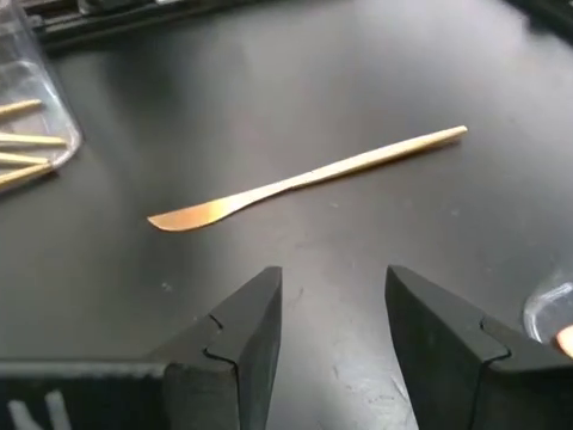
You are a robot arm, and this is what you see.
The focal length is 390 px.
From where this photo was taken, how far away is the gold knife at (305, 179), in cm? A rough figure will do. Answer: Its depth is about 26 centimetres.
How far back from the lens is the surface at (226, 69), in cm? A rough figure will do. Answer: It's about 33 centimetres away.
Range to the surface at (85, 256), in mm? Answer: I'd say 237 millimetres.
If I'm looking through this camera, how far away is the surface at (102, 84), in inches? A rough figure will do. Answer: Looks like 13 inches.
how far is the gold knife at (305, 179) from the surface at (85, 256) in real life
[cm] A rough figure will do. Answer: About 14 centimetres apart.
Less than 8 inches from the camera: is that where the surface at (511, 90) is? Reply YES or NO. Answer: NO
